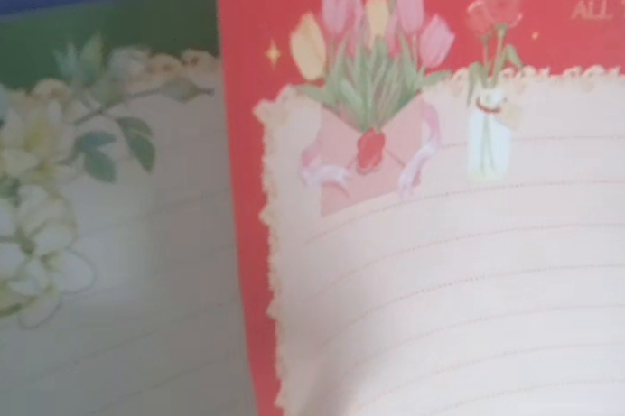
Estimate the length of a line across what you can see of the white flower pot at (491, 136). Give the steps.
Physical span ≈ 1.7 cm
Edges: (489, 87), (489, 181)
Span in the image = 181 - 87 = 94 px
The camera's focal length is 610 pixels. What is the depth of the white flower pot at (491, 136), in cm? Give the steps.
Depth = focal length · physical span / span in the image = 610 · 1.7 / 94 = 11.0 cm
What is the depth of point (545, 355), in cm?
13.1
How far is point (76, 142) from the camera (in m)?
0.093
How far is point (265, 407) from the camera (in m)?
0.114
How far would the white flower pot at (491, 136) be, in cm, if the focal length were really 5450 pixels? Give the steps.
Depth = focal length · physical span / span in the image = 5450 · 1.7 / 94 = 98.6 cm
